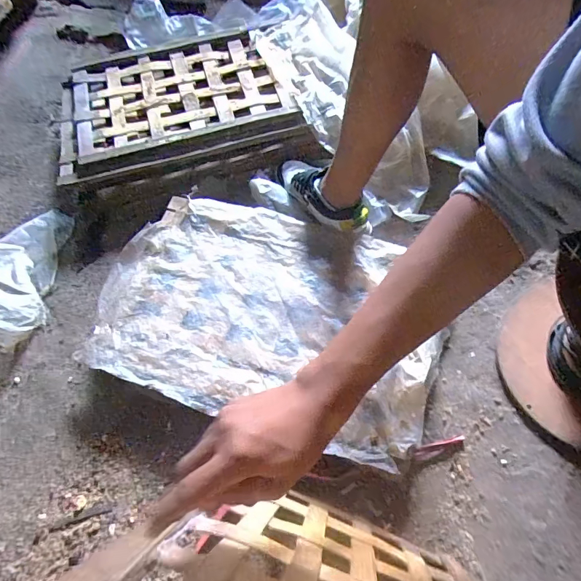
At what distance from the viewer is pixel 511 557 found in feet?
1.76

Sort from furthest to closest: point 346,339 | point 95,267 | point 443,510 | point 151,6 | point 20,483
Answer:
1. point 151,6
2. point 95,267
3. point 20,483
4. point 443,510
5. point 346,339

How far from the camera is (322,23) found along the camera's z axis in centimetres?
86.8

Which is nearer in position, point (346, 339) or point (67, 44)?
point (346, 339)

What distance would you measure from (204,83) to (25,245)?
0.51 metres

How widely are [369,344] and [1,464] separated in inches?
26.23

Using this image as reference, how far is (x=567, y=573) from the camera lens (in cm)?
52.2

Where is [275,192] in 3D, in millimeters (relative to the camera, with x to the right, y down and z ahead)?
(-29, -194, 800)

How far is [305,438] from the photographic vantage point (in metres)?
0.30

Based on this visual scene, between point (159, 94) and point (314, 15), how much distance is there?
0.39 metres

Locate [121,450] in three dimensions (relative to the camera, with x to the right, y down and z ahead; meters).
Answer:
(-0.266, 0.252, 0.649)

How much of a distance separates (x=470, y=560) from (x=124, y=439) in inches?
21.01

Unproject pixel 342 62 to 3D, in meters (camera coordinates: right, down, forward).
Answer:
(0.113, -0.493, 0.863)

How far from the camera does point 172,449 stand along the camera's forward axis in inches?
25.12

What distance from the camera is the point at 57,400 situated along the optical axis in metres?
0.69

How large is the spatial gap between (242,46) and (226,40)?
0.132 ft

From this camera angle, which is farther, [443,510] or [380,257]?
[380,257]

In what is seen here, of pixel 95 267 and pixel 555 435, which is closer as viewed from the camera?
pixel 555 435

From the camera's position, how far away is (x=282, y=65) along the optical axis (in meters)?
0.88

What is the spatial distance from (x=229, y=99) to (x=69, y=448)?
0.72 m

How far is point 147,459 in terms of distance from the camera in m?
0.64

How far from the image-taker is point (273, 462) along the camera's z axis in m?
0.30

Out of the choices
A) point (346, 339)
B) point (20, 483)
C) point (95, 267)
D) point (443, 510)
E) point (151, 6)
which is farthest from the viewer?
point (151, 6)
